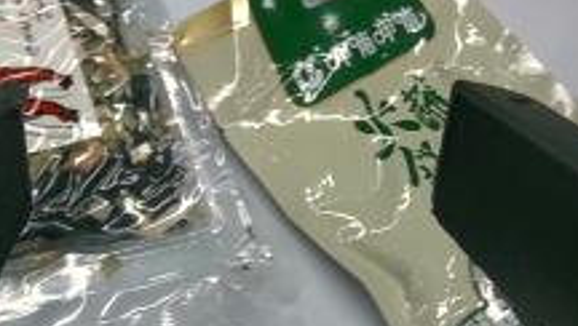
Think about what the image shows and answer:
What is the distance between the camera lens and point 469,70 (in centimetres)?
24.6

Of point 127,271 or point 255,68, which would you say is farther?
point 255,68

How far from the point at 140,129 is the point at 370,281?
0.087 m

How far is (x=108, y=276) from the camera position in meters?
0.159

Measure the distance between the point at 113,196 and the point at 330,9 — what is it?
11.0 cm

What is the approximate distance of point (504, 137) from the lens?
9.2cm

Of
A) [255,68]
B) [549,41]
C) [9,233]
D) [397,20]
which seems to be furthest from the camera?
[549,41]

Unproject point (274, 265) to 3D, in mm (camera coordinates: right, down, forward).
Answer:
(-5, 32, 184)

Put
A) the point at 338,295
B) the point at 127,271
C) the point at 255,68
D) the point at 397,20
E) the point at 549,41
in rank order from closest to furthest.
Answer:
the point at 127,271, the point at 338,295, the point at 255,68, the point at 397,20, the point at 549,41

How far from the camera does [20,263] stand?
151 millimetres

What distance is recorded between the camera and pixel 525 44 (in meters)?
0.275

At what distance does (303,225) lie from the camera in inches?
7.61

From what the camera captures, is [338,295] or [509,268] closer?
[509,268]

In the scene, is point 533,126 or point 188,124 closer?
point 533,126

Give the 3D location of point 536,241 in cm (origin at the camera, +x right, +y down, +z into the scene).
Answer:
(3.4, 1.1, 8.7)

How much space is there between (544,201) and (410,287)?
113 millimetres

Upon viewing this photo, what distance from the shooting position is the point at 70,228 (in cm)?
16.0

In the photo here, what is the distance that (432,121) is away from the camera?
8.92 inches

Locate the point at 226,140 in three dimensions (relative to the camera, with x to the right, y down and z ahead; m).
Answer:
(-0.022, -0.008, 0.202)

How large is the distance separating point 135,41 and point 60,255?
8.5 centimetres

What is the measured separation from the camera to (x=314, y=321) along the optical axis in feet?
0.586

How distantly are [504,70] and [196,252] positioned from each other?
6.05 inches

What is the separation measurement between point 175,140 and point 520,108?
0.118 meters
